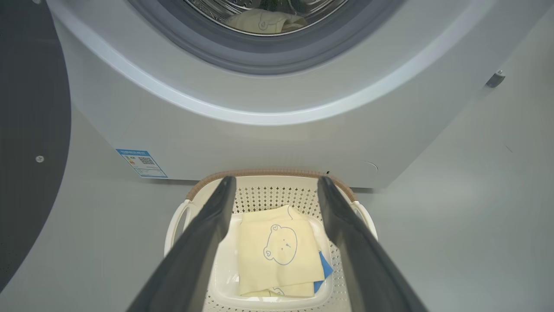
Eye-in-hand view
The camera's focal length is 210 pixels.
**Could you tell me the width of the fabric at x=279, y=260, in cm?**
15.7 cm

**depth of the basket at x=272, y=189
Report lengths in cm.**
40.8 cm

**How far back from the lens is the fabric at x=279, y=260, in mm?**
407 mm

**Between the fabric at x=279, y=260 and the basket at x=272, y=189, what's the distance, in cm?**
13.8 cm

